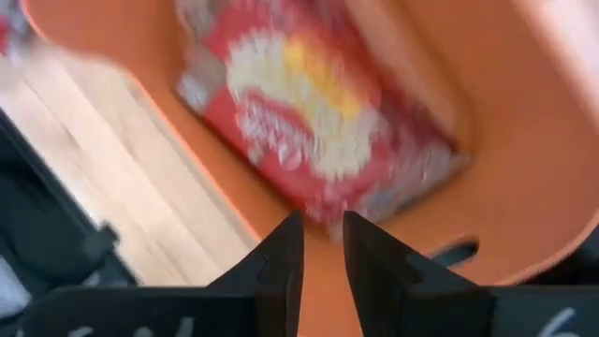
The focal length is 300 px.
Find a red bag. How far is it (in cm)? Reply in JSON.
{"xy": [309, 122], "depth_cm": 21.9}
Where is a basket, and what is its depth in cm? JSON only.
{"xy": [524, 187], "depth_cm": 16.8}
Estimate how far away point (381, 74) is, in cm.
21.4
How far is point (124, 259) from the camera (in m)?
0.350
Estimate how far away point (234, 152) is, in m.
0.238
